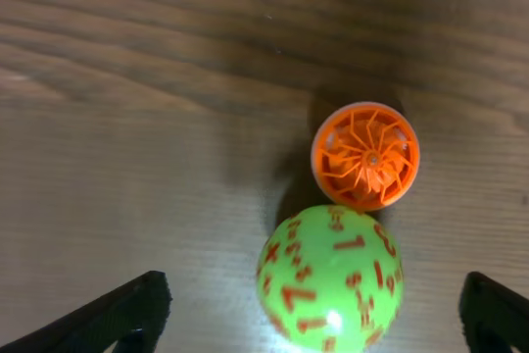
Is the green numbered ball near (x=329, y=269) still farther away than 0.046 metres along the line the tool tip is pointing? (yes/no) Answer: no
